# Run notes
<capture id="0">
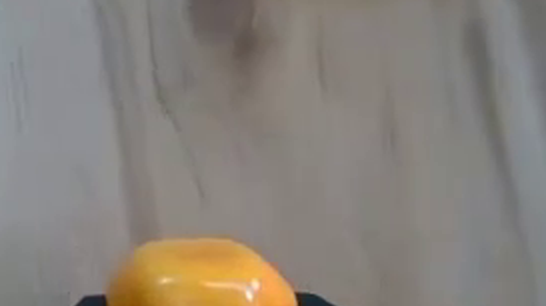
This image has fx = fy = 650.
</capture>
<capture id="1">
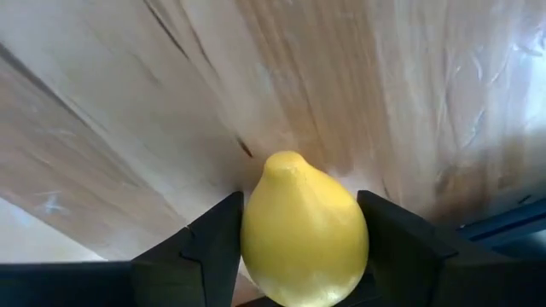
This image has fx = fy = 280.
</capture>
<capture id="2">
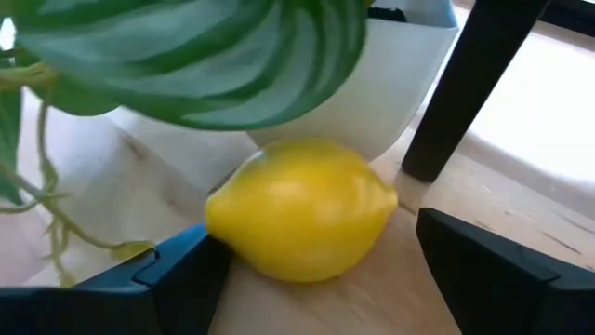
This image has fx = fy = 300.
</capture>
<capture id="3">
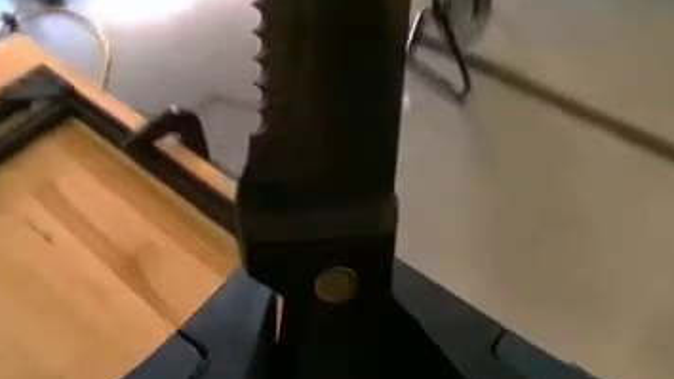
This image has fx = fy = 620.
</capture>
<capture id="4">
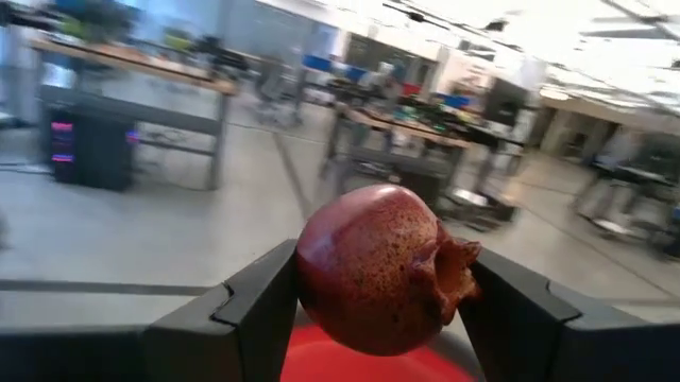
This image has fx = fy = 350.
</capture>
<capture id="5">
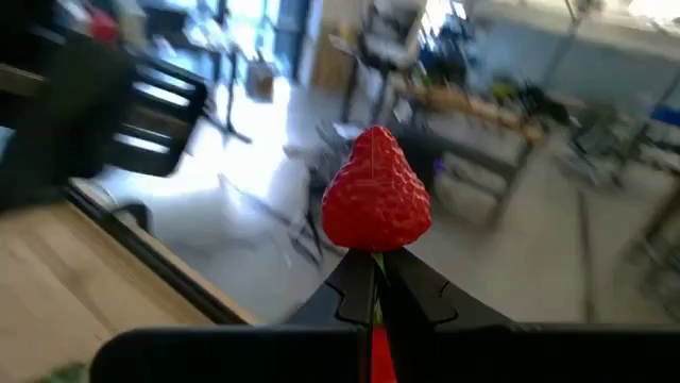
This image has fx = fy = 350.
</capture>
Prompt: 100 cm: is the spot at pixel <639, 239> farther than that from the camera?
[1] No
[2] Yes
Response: 2

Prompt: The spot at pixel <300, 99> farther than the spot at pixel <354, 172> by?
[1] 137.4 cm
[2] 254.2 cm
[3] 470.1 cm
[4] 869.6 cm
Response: 3

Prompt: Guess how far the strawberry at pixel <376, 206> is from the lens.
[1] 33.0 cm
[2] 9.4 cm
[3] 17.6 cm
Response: 2

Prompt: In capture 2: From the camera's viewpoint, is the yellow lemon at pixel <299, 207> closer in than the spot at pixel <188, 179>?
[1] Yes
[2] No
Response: 1

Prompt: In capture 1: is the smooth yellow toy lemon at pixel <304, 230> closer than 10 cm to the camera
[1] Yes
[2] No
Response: 1

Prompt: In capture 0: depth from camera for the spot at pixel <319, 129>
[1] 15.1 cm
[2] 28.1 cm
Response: 1

